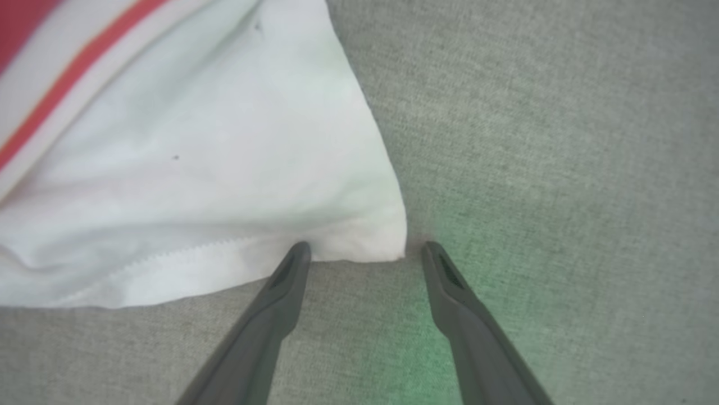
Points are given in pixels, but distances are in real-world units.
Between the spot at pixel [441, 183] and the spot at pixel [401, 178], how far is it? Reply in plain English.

I get 18 mm.

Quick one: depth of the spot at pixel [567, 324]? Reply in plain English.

The depth is 137 mm.

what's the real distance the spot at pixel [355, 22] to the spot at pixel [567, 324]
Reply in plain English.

About 175 mm.

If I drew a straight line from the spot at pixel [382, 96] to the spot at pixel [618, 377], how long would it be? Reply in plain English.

My estimate is 195 mm.

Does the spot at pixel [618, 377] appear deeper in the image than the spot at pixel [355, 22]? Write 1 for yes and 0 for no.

1

